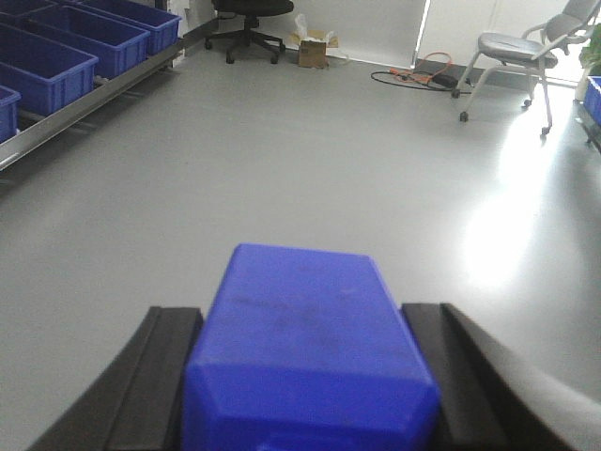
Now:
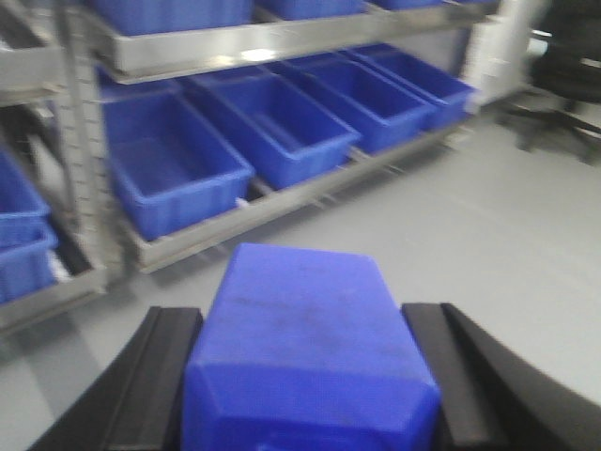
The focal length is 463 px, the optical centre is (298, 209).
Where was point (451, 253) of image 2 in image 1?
[387, 207]
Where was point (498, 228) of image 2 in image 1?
[425, 184]
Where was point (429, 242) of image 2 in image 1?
[368, 200]
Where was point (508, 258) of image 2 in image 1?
[436, 208]
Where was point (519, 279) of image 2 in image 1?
[446, 224]
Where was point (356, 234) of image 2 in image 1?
[304, 198]
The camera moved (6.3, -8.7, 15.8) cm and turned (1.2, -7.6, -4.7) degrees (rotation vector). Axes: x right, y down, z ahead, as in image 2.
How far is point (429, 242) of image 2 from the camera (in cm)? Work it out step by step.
Same point in image 1: (368, 200)
Lens distortion: small
Without the rotation = (368, 200) rotated by (-1.2, 7.6, 4.7) degrees = (433, 218)
Parallax in y = 218 - 242 = -24 px
Pixels from centre = 218 - 209 = 9 px
Depth = (focal length * move down - pixels from centre * move ahead) / parallax = (463 * (-8.7) - 9 * 15.8) / (-24) = (-4028.1 - 142.2) / (-24) = -4170.3 / (-24) = 173.8 cm
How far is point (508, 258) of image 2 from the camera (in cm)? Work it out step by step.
Same point in image 1: (436, 208)
Lens distortion: small
Without the rotation = (436, 208) rotated by (-1.2, 7.6, 4.7) degrees = (505, 232)
Parallax in y = 232 - 258 = -26 px
Pixels from centre = 232 - 209 = 23 px
Depth = (focal length * move down - pixels from centre * move ahead) / parallax = (463 * (-8.7) - 23 * 15.8) / (-26) = (-4028.1 - 363.4) / (-26) = -4391.5 / (-26) = 168.9 cm
